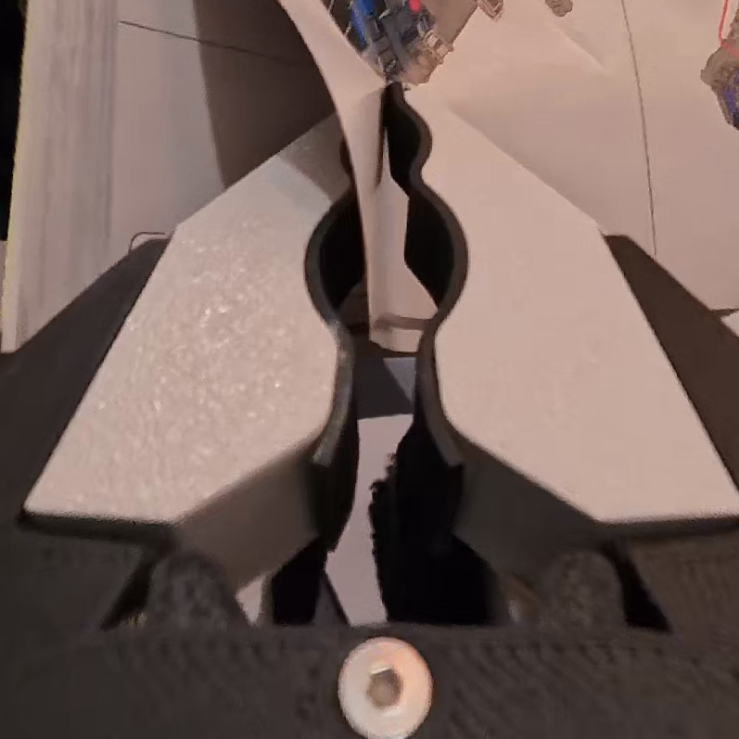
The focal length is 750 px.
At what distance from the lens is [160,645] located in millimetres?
59

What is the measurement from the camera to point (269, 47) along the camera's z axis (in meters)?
0.133

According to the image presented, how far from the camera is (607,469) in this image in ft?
0.234

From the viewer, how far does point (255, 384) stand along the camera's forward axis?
79 mm

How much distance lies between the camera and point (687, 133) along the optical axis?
0.188 meters

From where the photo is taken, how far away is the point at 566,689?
0.056m

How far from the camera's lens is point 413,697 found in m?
0.058
